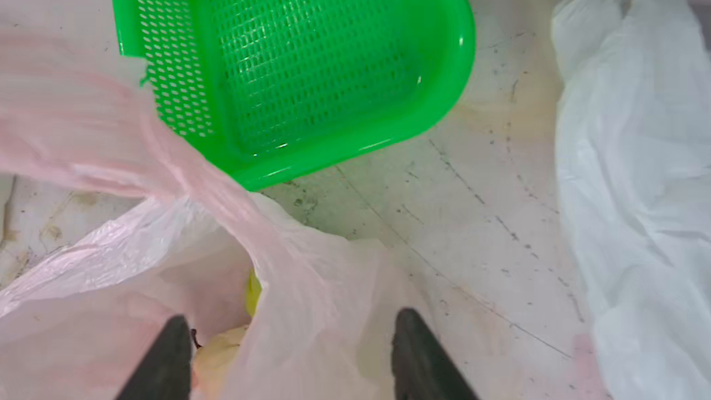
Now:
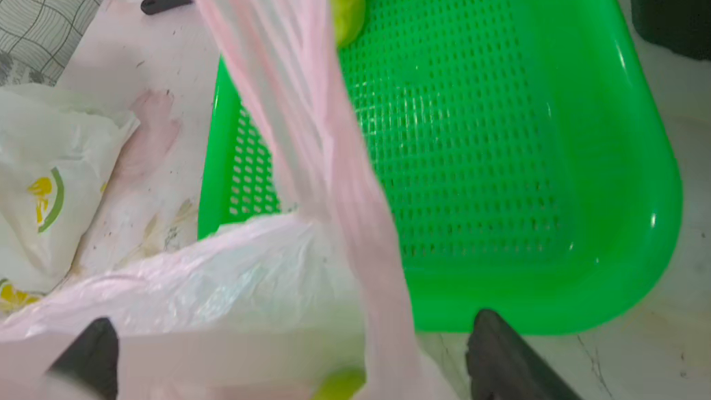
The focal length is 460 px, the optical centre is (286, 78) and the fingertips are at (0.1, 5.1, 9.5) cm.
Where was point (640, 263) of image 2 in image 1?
[455, 75]
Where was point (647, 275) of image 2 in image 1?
[460, 81]
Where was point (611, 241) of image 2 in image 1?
[439, 68]
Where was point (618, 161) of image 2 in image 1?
[437, 13]
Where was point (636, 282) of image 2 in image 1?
[454, 87]
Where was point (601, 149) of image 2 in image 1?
[426, 8]
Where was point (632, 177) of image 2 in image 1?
[445, 23]
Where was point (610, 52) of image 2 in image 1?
out of view
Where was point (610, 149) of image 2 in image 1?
[431, 7]
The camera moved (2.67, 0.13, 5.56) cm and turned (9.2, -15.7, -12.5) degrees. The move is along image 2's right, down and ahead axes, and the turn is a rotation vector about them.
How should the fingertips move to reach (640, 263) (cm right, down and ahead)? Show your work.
Match in image 1: (455, 75)
Lens distortion: small, but non-square pixels can throw off triangulation
Depth by eye ≈ 18.9 cm
Right of the camera ≈ 14.6 cm
Down from the camera ≈ 7.1 cm
From the fingertips = (right, down, depth) − fingertips = (14.6, 7.1, 18.9) − (0.1, 5.1, 9.5) = (14.5, 2.0, 9.4) cm
Is that point where the fingertips would close? no
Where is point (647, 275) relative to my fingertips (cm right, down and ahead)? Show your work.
Match in image 1: (460, 81)
Lens distortion: small, but non-square pixels can throw off triangulation
Depth by eye ≈ 18.7 cm
Right of the camera ≈ 14.7 cm
Down from the camera ≈ 7.5 cm
From the fingertips = (right, down, depth) − fingertips = (14.7, 7.5, 18.7) − (0.1, 5.1, 9.5) = (14.6, 2.4, 9.2) cm
Is that point where the fingertips would close? no
